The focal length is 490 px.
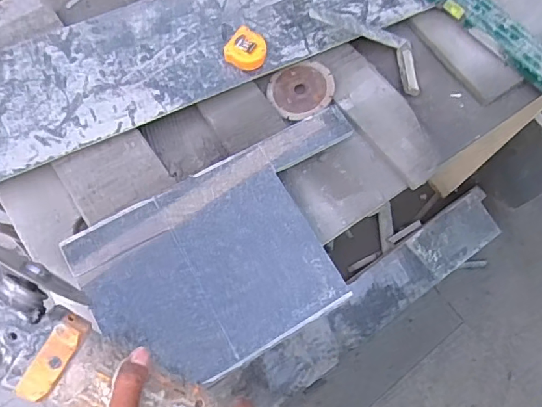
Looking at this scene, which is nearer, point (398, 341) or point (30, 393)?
point (30, 393)

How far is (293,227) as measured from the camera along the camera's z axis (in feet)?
2.188

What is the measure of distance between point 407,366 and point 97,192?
1.015 meters

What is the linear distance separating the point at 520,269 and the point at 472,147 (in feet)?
1.460

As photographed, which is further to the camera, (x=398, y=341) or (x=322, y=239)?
(x=398, y=341)

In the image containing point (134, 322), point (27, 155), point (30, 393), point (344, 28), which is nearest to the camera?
point (30, 393)

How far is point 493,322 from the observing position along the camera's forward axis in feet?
4.672

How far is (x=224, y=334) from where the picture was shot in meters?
0.609

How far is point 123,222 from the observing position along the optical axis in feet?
2.150

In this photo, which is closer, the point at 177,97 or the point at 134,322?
the point at 134,322

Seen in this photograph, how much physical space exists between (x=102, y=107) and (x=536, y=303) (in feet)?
4.472

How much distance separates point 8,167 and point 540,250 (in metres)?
1.436

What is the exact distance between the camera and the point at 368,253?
1454mm

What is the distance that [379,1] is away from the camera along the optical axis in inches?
31.73

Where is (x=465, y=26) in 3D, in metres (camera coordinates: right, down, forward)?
(0.317, -0.287, 0.794)

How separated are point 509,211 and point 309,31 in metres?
0.977

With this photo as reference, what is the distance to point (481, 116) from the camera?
78.3 cm

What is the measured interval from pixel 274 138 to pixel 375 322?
2.681 feet

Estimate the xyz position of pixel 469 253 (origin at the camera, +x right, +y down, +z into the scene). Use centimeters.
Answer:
(58.2, 14.6, 142.9)

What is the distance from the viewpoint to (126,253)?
0.641 m

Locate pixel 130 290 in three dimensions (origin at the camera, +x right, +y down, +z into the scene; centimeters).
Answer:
(-18.0, 11.2, 62.5)

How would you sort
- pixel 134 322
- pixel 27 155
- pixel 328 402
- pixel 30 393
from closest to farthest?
pixel 30 393
pixel 134 322
pixel 27 155
pixel 328 402

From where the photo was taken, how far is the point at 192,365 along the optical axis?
1.956 ft
